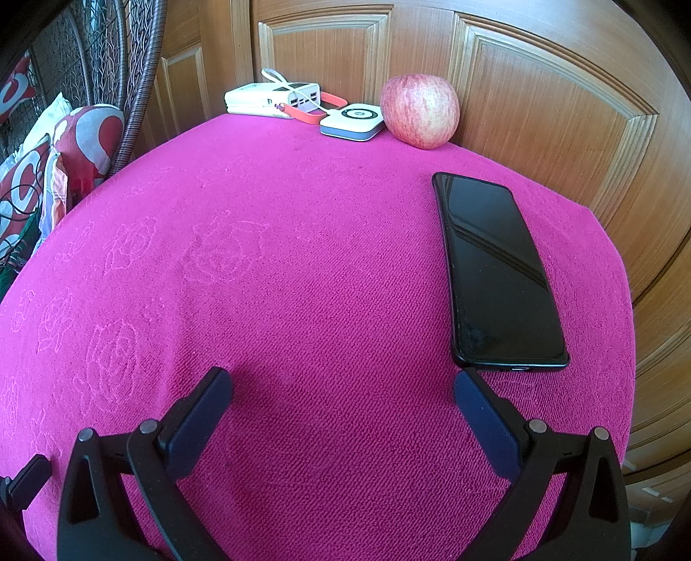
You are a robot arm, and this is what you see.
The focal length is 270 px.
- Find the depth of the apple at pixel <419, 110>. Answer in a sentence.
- The distance between the lens and the apple at pixel <419, 110> is 19.5 cm.
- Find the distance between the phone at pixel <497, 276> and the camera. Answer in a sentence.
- The phone at pixel <497, 276> has a depth from the camera of 13.7 cm.
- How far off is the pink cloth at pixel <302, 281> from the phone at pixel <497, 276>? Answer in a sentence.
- The phone at pixel <497, 276> and the pink cloth at pixel <302, 281> sit about 11.3 cm from each other.
